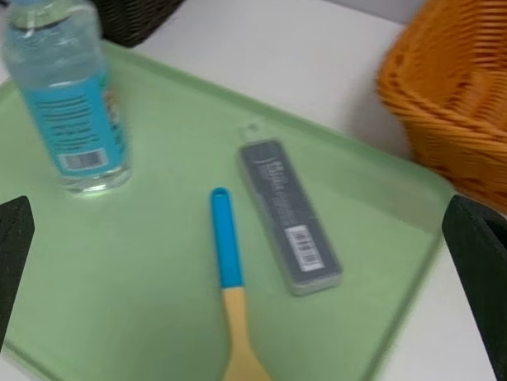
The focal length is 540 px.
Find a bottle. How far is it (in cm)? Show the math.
Position in the image: (51, 44)
Endpoints: (10, 76), (103, 55)
Apparent size = sqrt((103 - 10)^2 + (76 - 55)^2) = 95 px
Actual size ≈ 5.7 cm
Depth = focal length * actual size / apparent size = 540 * 5.7 / 95 = 32.4 cm
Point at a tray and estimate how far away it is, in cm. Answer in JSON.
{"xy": [117, 326], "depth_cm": 34.8}
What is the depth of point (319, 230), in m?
0.357
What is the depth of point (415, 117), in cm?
31.3
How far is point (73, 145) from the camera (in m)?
0.363
